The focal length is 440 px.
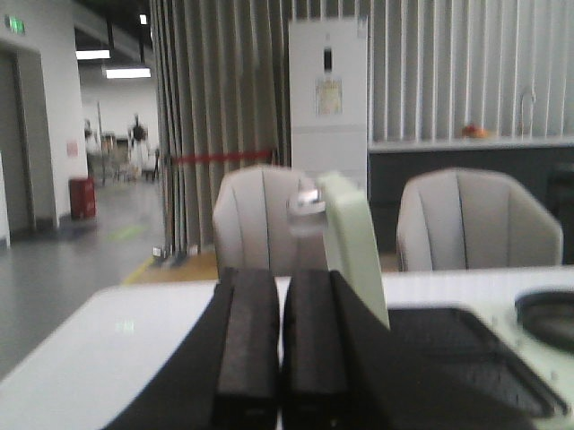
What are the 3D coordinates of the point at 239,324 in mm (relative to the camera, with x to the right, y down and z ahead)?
(-10, 26, 90)

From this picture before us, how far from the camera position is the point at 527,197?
1324 mm

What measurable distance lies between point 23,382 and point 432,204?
116.1 centimetres

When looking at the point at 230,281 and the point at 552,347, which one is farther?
the point at 552,347

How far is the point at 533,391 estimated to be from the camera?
0.400m

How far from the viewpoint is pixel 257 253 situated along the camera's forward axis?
172.7 cm

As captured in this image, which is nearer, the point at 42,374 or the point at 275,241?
the point at 42,374

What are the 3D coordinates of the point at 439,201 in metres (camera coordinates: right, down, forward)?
(0.476, 0.019, 1.389)

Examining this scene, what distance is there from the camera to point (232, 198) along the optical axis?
5.533ft

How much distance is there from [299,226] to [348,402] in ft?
0.978

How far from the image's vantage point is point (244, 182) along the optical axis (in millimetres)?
1741

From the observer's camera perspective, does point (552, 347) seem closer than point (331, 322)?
No

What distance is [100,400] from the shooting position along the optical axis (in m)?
0.512

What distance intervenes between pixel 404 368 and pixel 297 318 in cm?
2.7

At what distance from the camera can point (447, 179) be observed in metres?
1.419

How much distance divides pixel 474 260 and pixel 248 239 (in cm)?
80.6

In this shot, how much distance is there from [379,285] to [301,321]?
224 mm

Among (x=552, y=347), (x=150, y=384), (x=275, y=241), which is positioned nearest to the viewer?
(x=150, y=384)

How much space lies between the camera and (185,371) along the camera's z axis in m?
0.074

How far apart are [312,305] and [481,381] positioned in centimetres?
40.0

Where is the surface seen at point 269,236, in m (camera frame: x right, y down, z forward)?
(-0.073, 0.165, 1.758)

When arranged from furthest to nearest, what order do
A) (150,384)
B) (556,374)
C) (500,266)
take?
(500,266) → (556,374) → (150,384)

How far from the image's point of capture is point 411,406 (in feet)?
0.216
